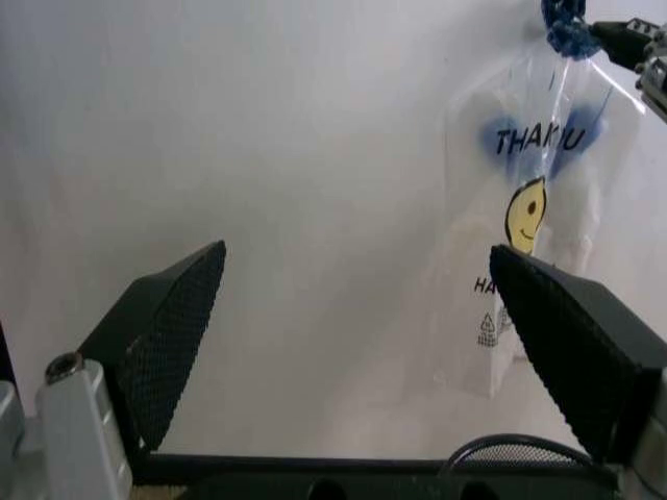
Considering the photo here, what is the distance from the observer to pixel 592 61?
0.46m

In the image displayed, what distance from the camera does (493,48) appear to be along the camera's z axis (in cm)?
44.9

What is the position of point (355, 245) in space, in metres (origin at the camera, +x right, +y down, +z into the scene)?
(0.040, -0.009, 0.514)

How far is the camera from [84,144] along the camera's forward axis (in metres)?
0.47

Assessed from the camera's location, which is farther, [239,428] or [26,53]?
[239,428]

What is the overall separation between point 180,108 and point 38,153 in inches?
8.30

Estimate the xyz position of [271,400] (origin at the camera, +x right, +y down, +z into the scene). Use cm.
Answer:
(-9.9, 19.0, 58.1)

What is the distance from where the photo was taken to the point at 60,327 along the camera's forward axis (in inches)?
21.30

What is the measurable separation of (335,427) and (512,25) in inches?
21.03

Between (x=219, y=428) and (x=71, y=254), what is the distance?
12.36 inches

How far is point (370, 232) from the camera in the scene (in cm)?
50.9

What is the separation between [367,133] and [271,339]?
28.3 cm

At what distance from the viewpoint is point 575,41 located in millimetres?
411

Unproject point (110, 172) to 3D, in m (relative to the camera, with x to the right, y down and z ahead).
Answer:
(-0.310, -0.086, 0.480)

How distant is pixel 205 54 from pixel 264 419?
44.1cm

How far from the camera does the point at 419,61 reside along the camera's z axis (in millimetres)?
451

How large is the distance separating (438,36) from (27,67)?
54.1 centimetres

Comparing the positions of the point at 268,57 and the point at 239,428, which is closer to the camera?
the point at 268,57

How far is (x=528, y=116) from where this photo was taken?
471 millimetres

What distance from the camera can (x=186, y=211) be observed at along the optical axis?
49.6 centimetres
